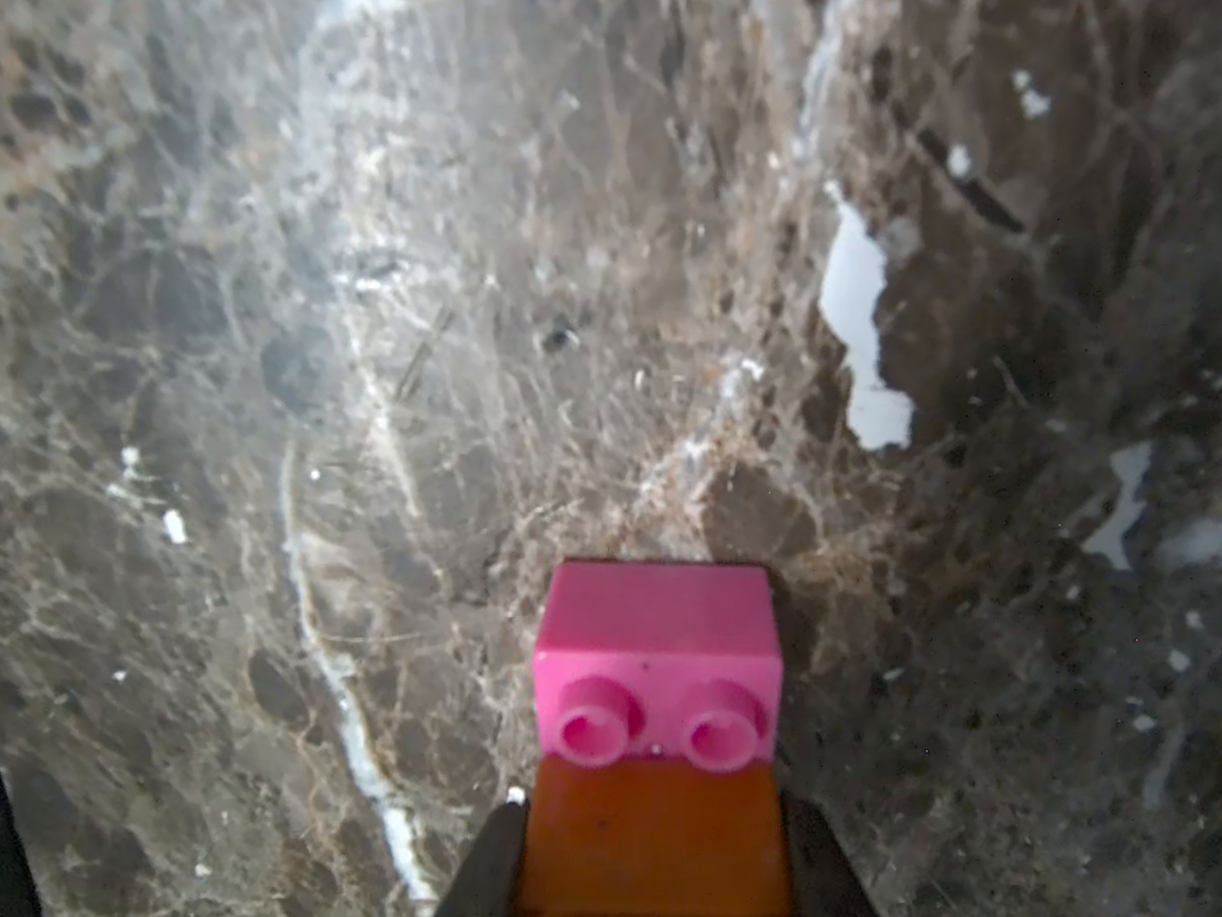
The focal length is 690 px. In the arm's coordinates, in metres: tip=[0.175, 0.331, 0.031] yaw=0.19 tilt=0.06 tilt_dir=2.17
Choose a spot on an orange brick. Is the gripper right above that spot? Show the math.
Orange brick: at (649, 832)
Going straight down, the gripper lands at: (646, 838)
Gap right in the picture ~ 0.000 m
Gap up in the picture ~ 0.013 m
Picture right, in the arm's axes = (cos(yaw), sin(yaw)) = (cos(0.19), sin(0.19)) = (0.982, 0.189)
Picture up, in the arm's axes = (-sin(yaw), cos(yaw)) = (-0.189, 0.982)
Move = gap right * picture right + gap up * picture up = 0.000 * (0.982, 0.189) + 0.013 * (-0.189, 0.982) = (-0.002, 0.013) m
Target = tip + move = (0.175, 0.331) + (-0.002, 0.013) = (0.173, 0.344) m
Length of the move = sqrt((-0.002)**2 + 0.013**2) = 0.013 m
Lined up (within 0.02 m)? 0.013 < 0.02, so yes
